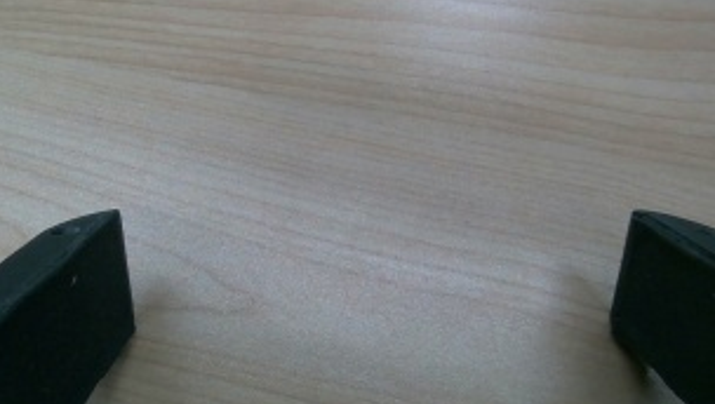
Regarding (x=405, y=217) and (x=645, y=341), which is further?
(x=405, y=217)

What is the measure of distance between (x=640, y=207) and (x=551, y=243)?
22 mm

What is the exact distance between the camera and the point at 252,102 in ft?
0.395

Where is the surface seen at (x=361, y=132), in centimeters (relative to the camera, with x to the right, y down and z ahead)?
(0.1, -1.6, 11.8)

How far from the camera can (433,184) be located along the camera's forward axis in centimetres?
11.3

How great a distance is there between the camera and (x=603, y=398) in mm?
94

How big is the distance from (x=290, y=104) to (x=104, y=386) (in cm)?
7.1

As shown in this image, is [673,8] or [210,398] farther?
[673,8]

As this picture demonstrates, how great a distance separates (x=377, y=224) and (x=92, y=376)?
2.34 inches

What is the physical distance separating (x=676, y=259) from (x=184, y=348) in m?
0.083

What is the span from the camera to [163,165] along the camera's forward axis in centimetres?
11.2

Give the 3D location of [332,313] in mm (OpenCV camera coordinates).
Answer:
(-5, 22, 99)

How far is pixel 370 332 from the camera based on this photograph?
0.098 metres

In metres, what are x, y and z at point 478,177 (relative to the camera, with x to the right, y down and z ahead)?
(0.026, -0.005, 0.114)

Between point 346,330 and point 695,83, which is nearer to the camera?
point 346,330

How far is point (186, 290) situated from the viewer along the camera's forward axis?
0.100 m

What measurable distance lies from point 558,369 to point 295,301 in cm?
5.1

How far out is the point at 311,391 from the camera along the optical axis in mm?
92

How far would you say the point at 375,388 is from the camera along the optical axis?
93mm

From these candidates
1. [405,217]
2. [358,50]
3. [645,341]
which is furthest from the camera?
[358,50]

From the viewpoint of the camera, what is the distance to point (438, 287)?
10.2cm

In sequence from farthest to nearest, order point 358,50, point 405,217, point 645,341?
1. point 358,50
2. point 405,217
3. point 645,341
